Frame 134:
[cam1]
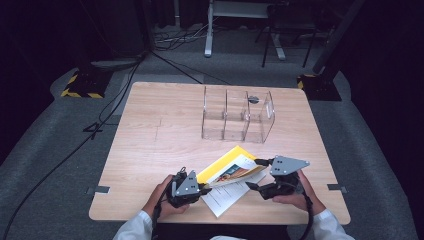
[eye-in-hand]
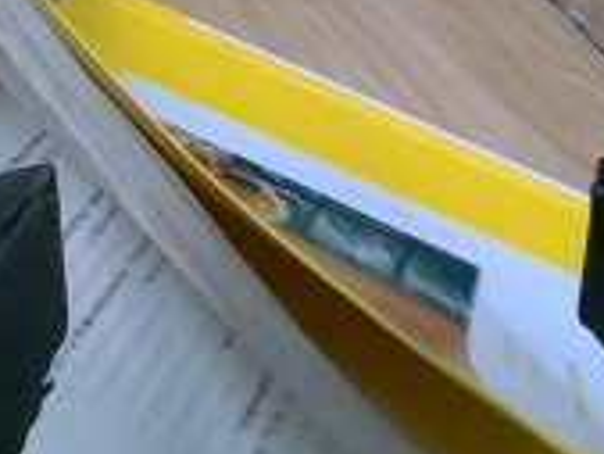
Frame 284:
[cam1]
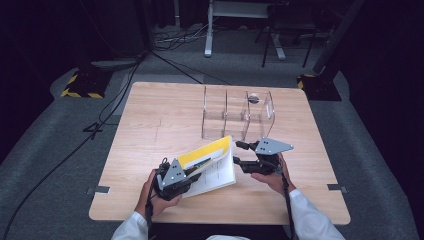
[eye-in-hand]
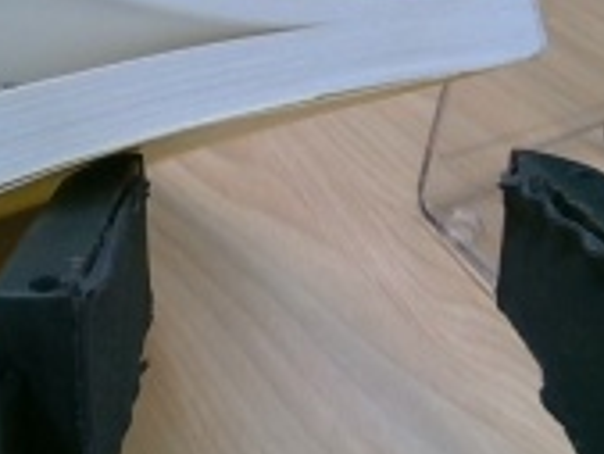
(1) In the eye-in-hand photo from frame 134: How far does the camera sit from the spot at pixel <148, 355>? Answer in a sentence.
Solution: The spot at pixel <148, 355> lies at roughly 7.9 in from the camera.
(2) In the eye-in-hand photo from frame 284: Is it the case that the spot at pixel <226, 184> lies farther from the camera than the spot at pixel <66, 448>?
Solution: yes
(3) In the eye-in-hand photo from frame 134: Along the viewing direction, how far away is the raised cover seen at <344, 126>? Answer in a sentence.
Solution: The distance between the lens and the raised cover seen at <344, 126> is 10.1 in.
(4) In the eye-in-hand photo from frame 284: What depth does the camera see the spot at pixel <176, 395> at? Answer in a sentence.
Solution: The camera's distance to the spot at pixel <176, 395> comes out to 9.0 in.
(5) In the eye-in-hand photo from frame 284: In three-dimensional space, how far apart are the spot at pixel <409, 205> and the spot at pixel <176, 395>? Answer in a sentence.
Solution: The vector from the spot at pixel <409, 205> to the spot at pixel <176, 395> has a length of 4.7 in.
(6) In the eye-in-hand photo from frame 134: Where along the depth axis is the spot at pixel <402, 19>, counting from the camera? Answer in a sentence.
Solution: Along the camera's viewing axis, the spot at pixel <402, 19> is 11.5 in out.
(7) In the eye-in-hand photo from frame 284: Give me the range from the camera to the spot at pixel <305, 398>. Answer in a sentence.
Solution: The spot at pixel <305, 398> sits 9.2 in from the camera.
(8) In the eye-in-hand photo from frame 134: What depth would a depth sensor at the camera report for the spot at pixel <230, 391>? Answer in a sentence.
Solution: From the lens, the spot at pixel <230, 391> is about 7.9 in away.
